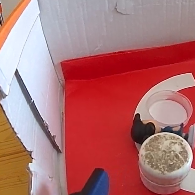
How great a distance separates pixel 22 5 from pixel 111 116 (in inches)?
4.77

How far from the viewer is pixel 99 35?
8.08 inches

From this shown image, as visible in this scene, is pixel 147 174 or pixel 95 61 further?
pixel 95 61

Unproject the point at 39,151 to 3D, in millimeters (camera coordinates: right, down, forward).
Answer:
(-41, 35, 143)

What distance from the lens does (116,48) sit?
0.22 metres

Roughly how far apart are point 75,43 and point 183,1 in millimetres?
112

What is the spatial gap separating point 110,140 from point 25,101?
0.08 metres

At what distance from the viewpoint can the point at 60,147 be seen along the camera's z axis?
0.18 metres

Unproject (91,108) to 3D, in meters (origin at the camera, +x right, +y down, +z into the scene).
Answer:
(-0.006, 0.010, 0.207)

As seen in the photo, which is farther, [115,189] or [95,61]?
[95,61]

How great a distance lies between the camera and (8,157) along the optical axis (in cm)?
19.6

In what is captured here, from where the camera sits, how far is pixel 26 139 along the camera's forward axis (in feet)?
0.41

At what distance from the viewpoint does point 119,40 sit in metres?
0.21

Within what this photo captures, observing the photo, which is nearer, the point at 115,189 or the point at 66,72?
the point at 115,189

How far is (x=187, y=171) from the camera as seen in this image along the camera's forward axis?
0.12 meters

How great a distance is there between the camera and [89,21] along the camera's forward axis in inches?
7.67
